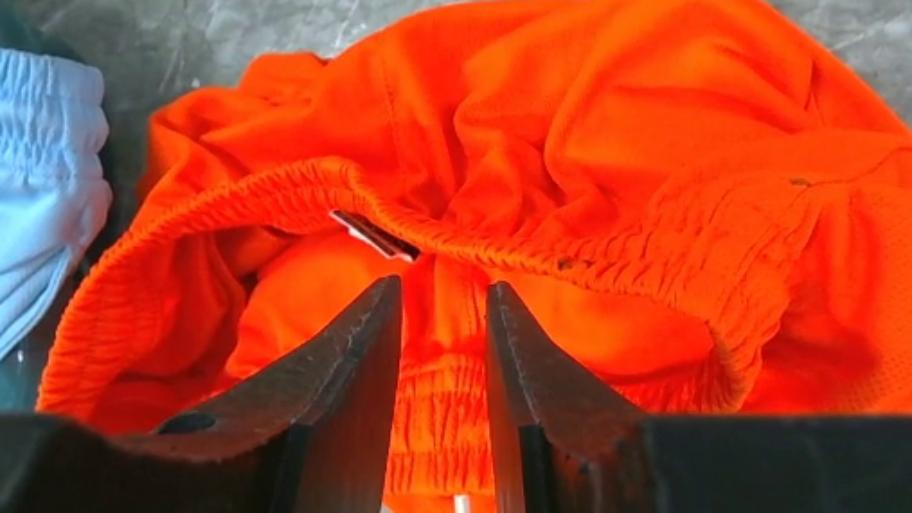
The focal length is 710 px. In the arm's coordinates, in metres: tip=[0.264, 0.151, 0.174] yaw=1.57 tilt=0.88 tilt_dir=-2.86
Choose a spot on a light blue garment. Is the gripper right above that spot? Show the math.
Light blue garment: pixel (6, 152)
Spot straight below the gripper: (509, 265)
Gap right in the picture ≈ -0.199 m
Gap up in the picture ≈ 0.035 m
Picture right, in the arm's axes = (cos(yaw), sin(yaw)) = (cos(1.57), sin(1.57)) = (0.001, 1.000)
Picture up, in the arm's axes = (-sin(yaw), cos(yaw)) = (-1.000, 0.001)
Move = gap right × picture right + gap up × picture up = -0.199 × (0.001, 1.000) + 0.035 × (-1.000, 0.001) = (-0.035, -0.199) m
Goal = tip + move = (0.264, 0.151) + (-0.035, -0.199) = (0.229, -0.048) m
Length of the move = √((-0.035)² + (-0.199)²) = 0.202 m
Lined up (within 0.02 m)? 0.202 ≥ 0.02, so no
